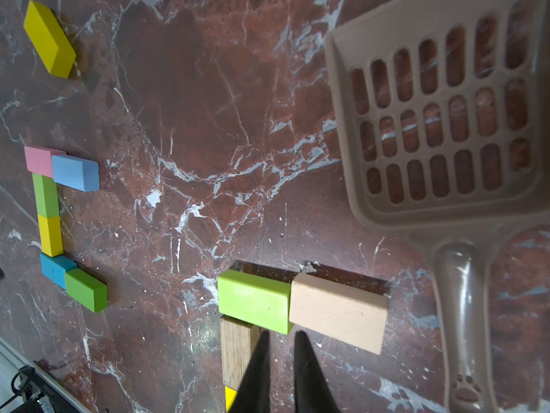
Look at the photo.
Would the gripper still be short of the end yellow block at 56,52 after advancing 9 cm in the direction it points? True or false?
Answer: True
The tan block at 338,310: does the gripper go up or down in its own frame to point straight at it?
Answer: In the tool frame, the vertical direction toward the tan block at 338,310 is down.
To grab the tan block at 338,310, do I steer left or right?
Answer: From what I can see, right.
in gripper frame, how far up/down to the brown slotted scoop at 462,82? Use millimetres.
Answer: It's 88 mm up in the gripper's frame.
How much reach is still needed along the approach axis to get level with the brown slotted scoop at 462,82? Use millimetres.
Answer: Close to 63 mm.
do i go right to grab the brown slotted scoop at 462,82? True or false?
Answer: True
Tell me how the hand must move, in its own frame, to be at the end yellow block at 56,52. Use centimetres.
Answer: Move 21.9 cm to the left, 11.3 cm up and 19.7 cm forward.
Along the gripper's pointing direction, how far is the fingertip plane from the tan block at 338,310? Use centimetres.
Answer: Still 4.1 cm.
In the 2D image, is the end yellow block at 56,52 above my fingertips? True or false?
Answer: True.
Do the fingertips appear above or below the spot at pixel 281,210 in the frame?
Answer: The fingertips appear below the spot at pixel 281,210 in the frame.
